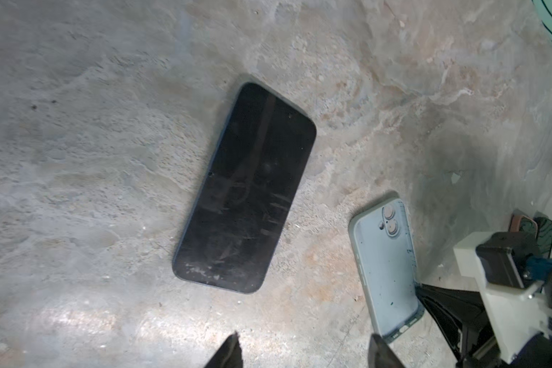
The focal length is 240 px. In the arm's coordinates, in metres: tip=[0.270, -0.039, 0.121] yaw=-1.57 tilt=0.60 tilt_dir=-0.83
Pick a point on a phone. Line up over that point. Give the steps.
Phone: at (232, 234)
Where the gripper would land: (236, 265)
Offset right in the image ≈ -0.003 m
Offset up in the image ≈ 0.024 m
Image right, in the arm's axes = (cos(yaw), sin(yaw)) = (cos(-1.57), sin(-1.57)) = (0.001, -1.000)
Image up, in the arm's axes = (-sin(yaw), cos(yaw)) = (1.000, 0.001)
Move = offset right × image right + offset up × image up = -0.003 × (0.001, -1.000) + 0.024 × (1.000, 0.001) = (0.024, 0.003) m
New position = tip + move = (0.270, -0.039) + (0.024, 0.003) = (0.294, -0.036) m
Length of the move = √(0.024² + 0.003²) = 0.024 m
Lined up before the move (within 0.02 m)? 0.024 ≥ 0.02, so no
